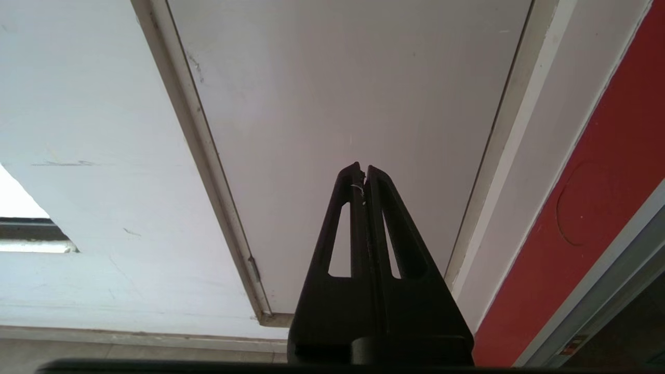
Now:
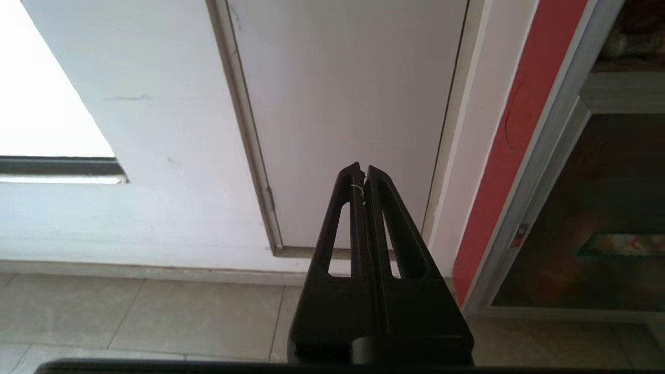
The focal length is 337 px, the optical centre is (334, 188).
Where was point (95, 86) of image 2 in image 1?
[17, 149]
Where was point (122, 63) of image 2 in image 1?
[49, 123]
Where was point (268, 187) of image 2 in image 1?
[251, 256]
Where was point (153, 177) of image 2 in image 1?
[108, 247]
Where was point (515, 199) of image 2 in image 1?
[576, 310]
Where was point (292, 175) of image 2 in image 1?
[280, 245]
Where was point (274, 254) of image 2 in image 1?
[261, 323]
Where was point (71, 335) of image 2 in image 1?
out of view
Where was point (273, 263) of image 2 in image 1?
[260, 331]
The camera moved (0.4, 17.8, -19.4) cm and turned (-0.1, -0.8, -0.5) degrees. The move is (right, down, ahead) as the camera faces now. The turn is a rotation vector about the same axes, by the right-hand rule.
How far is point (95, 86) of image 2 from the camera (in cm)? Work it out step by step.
In image 1: (17, 149)
Lens distortion: small
Corrected for the turn = (17, 149) rotated by (0.1, 0.8, 0.5) degrees = (26, 146)
Disparity in x = 26 - 95 = -69 px
Pixels from centre = 26 - 334 = -308 px
Depth = (focal length * move right - pixels from centre * move ahead) / disparity = (337 * 0.4 - (-308) * (-19.4)) / (-69) = (134.8 - 5975.2) / (-69) = -5840.4 / (-69) = 84.6 cm
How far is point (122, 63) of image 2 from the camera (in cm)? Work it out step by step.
In image 1: (49, 123)
Lens distortion: small
Corrected for the turn = (49, 123) rotated by (0.1, 0.8, 0.5) degrees = (57, 121)
Disparity in x = 57 - 122 = -65 px
Pixels from centre = 57 - 334 = -277 px
Depth = (focal length * move right - pixels from centre * move ahead) / disparity = (337 * 0.4 - (-277) * (-19.4)) / (-65) = (134.8 - 5373.8) / (-65) = -5239 / (-65) = 80.6 cm
